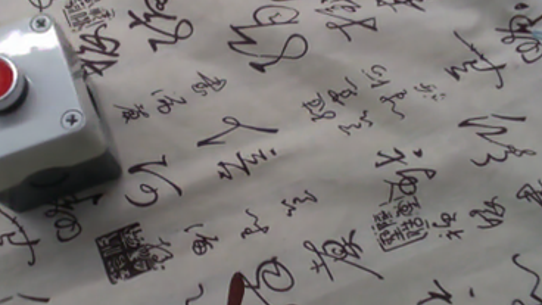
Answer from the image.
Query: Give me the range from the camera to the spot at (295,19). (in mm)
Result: 438 mm.
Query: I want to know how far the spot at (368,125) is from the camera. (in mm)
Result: 416 mm.
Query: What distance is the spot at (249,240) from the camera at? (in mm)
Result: 395 mm.
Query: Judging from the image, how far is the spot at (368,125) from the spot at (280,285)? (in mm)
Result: 113 mm.
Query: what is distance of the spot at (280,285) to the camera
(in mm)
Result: 386 mm.
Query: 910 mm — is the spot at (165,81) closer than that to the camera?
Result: Yep.
